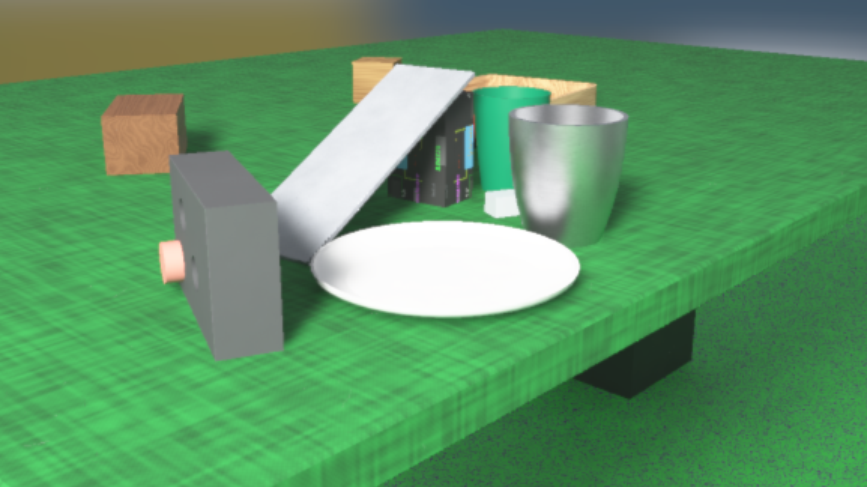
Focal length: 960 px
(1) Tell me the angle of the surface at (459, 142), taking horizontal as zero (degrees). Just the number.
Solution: 90
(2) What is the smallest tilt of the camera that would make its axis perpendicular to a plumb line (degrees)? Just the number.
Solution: 18
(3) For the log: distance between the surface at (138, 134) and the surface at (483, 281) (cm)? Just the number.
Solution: 40
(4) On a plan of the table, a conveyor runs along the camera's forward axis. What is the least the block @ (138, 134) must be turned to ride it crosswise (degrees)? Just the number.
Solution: 79
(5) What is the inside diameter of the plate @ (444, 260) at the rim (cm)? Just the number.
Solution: 16
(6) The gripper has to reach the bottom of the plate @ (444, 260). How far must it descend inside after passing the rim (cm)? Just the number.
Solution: 1
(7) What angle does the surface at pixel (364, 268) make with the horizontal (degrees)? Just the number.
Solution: 1
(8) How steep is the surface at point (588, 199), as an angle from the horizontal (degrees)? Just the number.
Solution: 79
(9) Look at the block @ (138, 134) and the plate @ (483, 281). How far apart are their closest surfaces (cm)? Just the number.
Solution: 28
